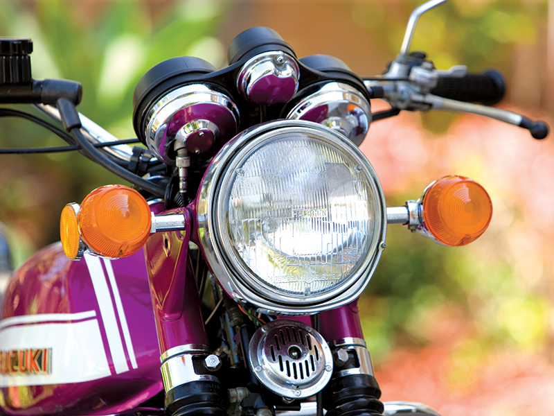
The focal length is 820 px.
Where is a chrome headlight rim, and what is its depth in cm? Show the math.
Position in the image: (242, 275)
Edges: (235, 138), (323, 310)
Size in the image = sqrt((323 - 235)^2 + (310 - 138)^2) = 193 px
Actual size: about 17.3 cm
Depth = focal length * actual size / size in the image = 820 * 17.3 / 193 = 73.5 cm
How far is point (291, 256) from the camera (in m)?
0.74
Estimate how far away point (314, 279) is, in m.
0.74
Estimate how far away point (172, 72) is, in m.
0.79
